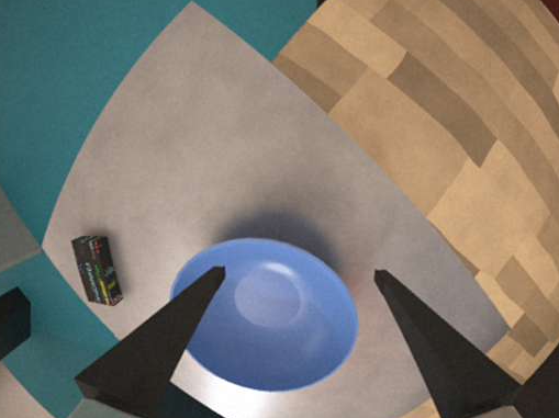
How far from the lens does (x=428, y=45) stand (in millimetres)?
231

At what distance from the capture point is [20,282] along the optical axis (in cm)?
145.1

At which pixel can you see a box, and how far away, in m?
(97, 270), 0.299 m

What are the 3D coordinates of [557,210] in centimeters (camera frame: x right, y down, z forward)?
(40.8, 0.6, 24.5)

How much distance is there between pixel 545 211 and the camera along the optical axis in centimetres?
24.8

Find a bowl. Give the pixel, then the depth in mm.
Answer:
[270,316], 308 mm

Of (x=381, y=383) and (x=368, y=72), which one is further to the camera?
(x=381, y=383)

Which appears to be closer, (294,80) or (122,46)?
(294,80)

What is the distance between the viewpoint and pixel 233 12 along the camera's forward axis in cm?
95.6

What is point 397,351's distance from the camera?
30.9 cm

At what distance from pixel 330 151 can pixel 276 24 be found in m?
0.996

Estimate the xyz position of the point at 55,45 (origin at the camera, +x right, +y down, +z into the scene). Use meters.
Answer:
(-1.441, -0.984, 1.053)

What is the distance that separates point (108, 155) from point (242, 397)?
39.8cm

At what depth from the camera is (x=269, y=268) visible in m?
0.294

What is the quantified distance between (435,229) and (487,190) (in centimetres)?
8.6

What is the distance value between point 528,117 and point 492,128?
7.5cm

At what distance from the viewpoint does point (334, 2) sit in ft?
0.763

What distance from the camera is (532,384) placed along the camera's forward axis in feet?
0.951
